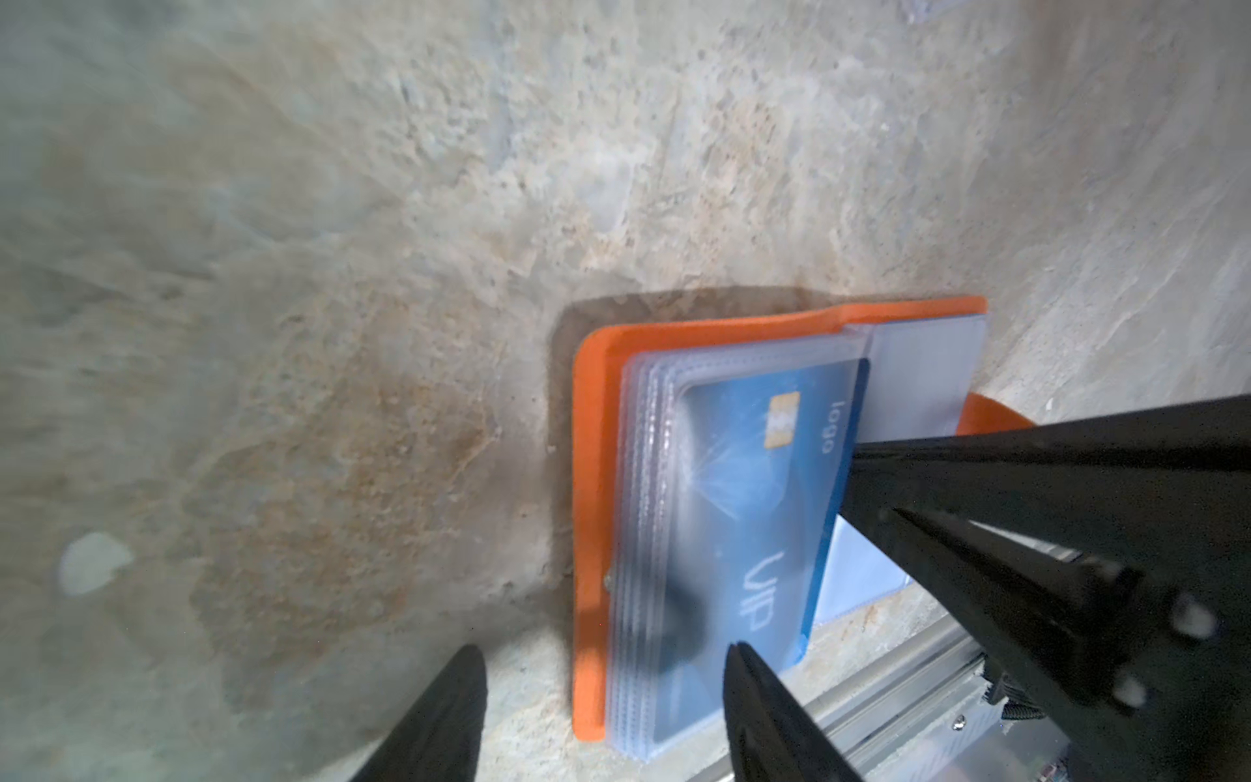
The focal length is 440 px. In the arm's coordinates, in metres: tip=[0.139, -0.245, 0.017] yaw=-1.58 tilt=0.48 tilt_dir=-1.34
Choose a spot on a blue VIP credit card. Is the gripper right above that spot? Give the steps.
Blue VIP credit card: pixel (762, 435)
Where the gripper would land: (580, 635)
Gap right in the picture ≈ 0.044 m
Gap up in the picture ≈ 0.041 m
Picture right, in the arm's axes = (cos(yaw), sin(yaw)) = (cos(-1.58), sin(-1.58)) = (-0.009, -1.000)
Picture up, in the arm's axes = (-sin(yaw), cos(yaw)) = (1.000, -0.009)
Move = gap right × picture right + gap up × picture up = 0.044 × (-0.009, -1.000) + 0.041 × (1.000, -0.009) = (0.041, -0.044) m
Goal = tip + move = (0.139, -0.245) + (0.041, -0.044) = (0.180, -0.289) m
Distance to move = √(0.041² + (-0.044)²) = 0.060 m
Lined up (within 0.02 m)? 0.060 ≥ 0.02, so no
